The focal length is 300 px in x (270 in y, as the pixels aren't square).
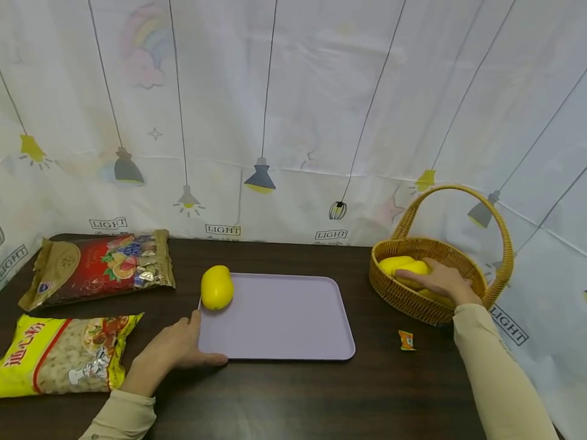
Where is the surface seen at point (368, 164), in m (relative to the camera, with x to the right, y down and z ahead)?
(0.166, -0.138, 0.679)

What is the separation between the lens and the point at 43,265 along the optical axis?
2.119 feet

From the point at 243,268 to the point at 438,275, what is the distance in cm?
47.5

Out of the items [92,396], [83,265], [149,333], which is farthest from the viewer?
[83,265]

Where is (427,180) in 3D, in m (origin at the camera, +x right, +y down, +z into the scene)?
(0.309, -0.103, 0.712)

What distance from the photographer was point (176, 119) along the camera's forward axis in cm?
60.9

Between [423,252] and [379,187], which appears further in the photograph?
[423,252]

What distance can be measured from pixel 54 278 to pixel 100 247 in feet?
0.376

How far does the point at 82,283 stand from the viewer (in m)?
0.599

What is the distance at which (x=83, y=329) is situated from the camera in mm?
501

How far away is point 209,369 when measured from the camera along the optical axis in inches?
20.43

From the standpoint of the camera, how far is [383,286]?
67.3cm

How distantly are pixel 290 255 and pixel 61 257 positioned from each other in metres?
0.559

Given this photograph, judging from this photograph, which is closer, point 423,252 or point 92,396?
point 92,396

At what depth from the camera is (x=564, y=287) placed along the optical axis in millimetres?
524

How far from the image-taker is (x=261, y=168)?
66.5cm

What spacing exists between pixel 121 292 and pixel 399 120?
69.0cm

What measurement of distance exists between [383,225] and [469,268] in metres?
0.224

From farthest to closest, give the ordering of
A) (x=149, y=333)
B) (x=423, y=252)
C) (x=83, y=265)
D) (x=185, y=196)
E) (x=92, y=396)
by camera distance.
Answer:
(x=423, y=252) > (x=185, y=196) > (x=83, y=265) > (x=149, y=333) > (x=92, y=396)

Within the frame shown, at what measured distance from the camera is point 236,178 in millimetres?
691

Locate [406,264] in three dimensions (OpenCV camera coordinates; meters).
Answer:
(0.250, 0.109, 0.681)

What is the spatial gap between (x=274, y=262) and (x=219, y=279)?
0.830 feet

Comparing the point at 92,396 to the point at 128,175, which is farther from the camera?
the point at 128,175
